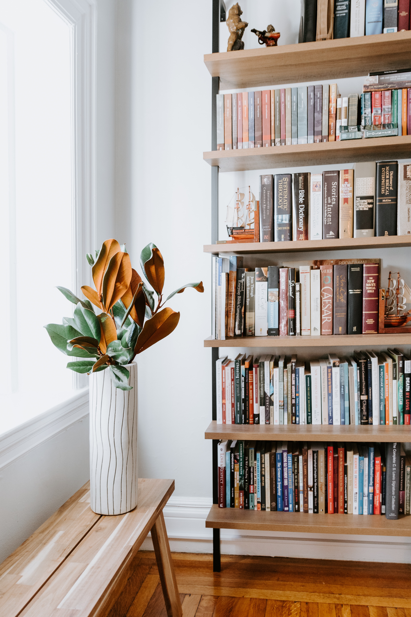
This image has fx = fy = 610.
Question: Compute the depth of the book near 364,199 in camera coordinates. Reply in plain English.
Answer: The camera is 1.95 metres from the book near 364,199.

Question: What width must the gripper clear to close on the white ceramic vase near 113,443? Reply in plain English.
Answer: Maybe 0.12 metres.

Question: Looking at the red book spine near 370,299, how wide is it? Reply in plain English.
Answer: Just about 0.05 metres.

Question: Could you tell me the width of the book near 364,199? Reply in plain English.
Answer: It measures about 0.07 metres.

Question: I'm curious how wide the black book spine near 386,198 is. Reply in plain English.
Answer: 0.06 metres, roughly.

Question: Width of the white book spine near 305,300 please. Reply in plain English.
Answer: Maybe 0.03 metres.

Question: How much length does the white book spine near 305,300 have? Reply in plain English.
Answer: around 0.23 metres

